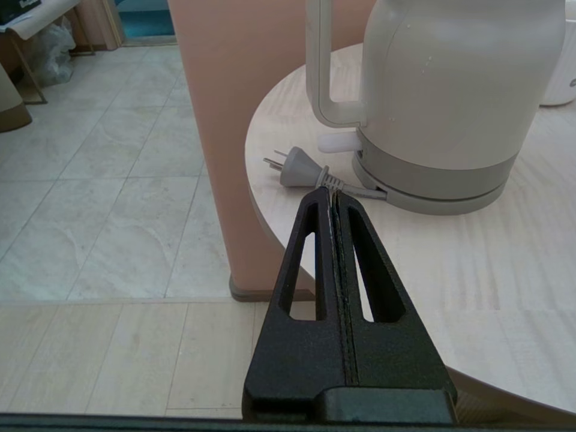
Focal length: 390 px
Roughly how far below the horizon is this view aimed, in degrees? 44°.
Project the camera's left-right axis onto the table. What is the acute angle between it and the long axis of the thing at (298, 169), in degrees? 9°.
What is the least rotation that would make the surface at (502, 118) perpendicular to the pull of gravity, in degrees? 87°.
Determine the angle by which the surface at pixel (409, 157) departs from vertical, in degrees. 4°.
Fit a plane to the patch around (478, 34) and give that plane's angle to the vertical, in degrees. 14°.
